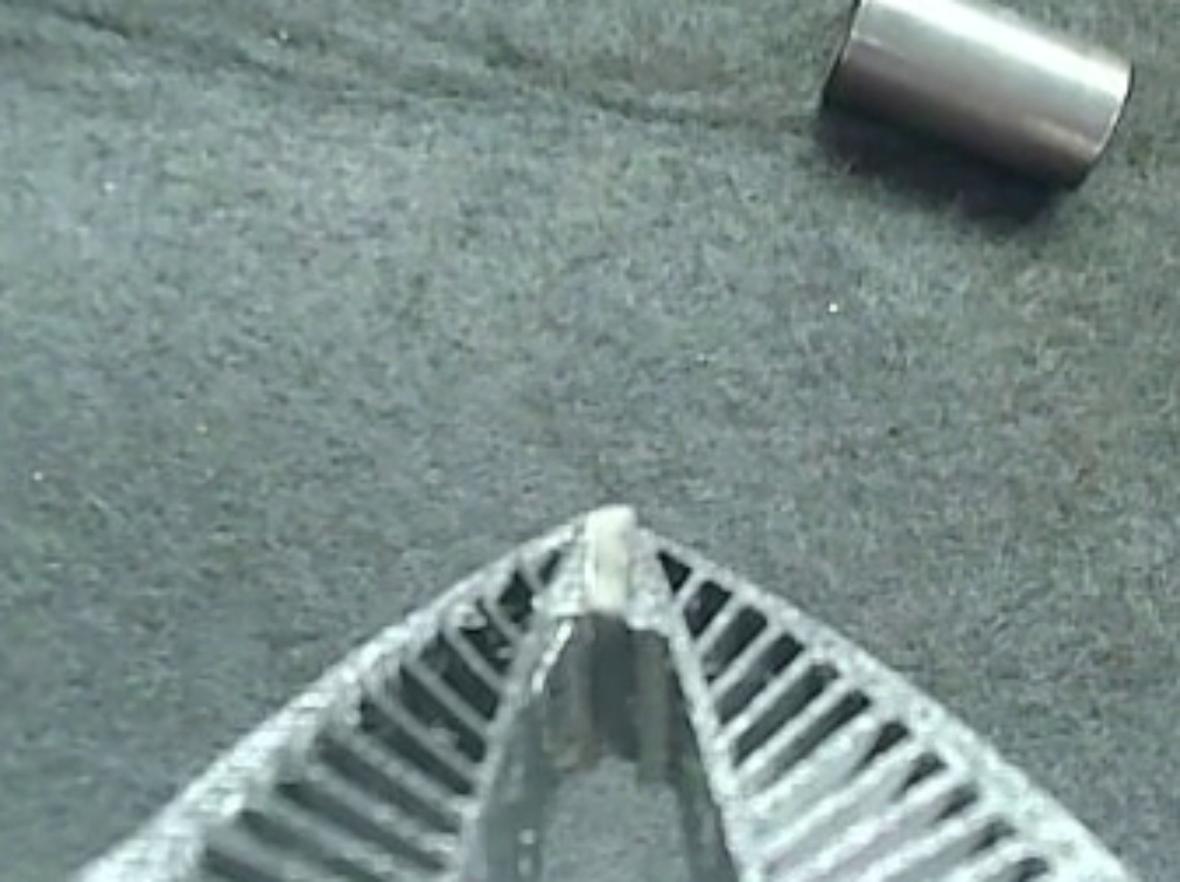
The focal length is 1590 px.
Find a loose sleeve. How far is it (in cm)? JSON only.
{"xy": [978, 71], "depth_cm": 18.4}
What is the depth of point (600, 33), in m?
0.19
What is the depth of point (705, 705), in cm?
11.0
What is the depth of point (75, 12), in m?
0.18
